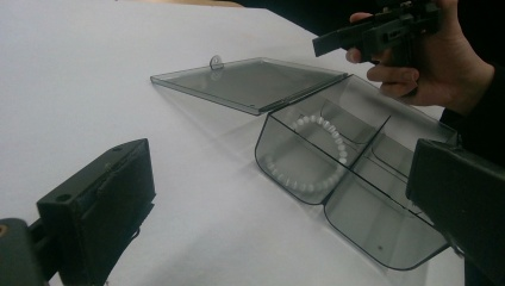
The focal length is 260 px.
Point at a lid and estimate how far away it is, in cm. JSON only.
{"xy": [260, 74], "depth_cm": 32.3}
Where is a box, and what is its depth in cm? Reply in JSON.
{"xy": [363, 128], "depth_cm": 29.9}
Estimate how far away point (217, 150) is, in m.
0.196
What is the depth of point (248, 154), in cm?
20.3
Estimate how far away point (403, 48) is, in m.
0.303
